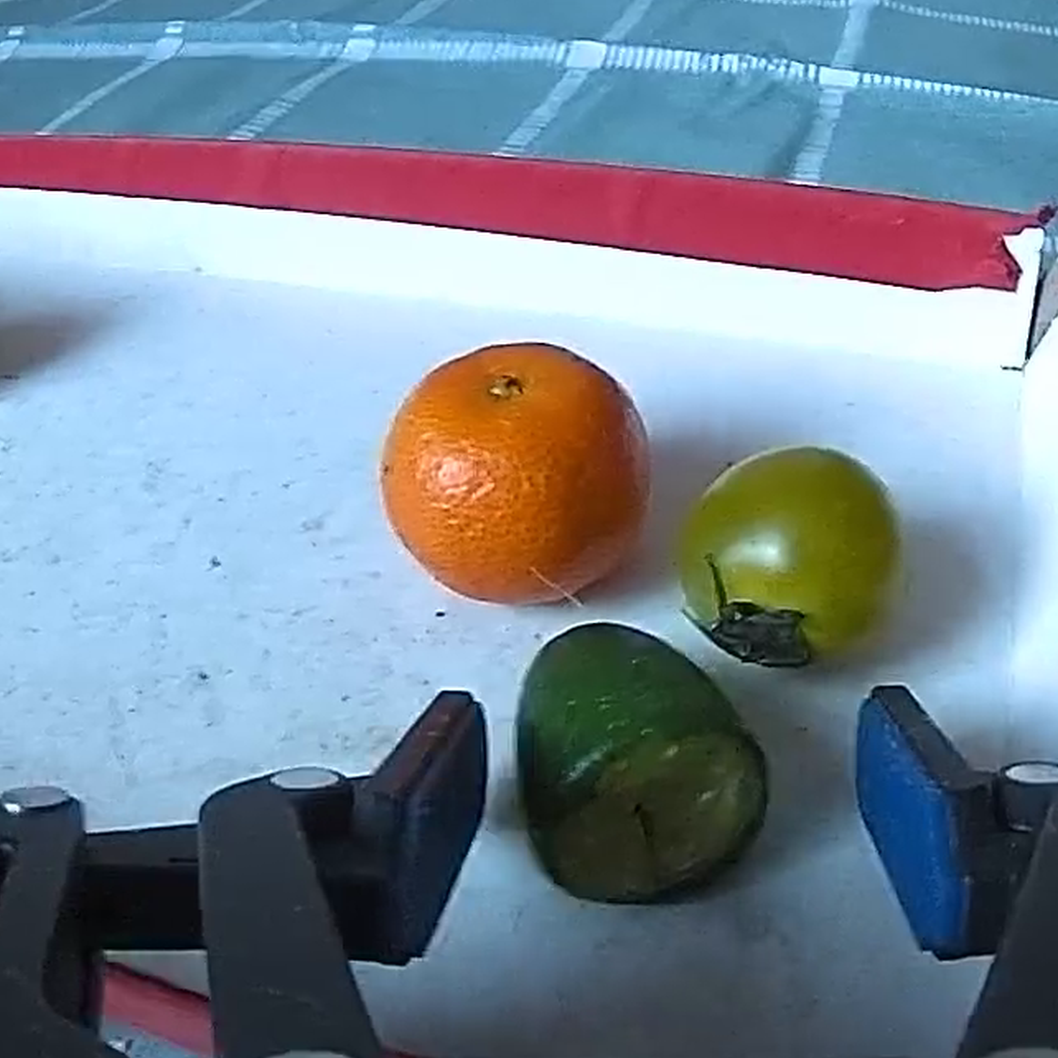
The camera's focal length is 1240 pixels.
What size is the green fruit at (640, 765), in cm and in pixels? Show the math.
Physical size: about 3.5 cm
Edges: (617, 626), (663, 897)
Apparent size = sqrt((663 - 617)^2 + (897 - 626)^2) = 275 px
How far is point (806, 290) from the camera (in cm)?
25.3
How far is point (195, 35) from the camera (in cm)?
45.2
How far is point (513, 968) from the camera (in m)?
0.144
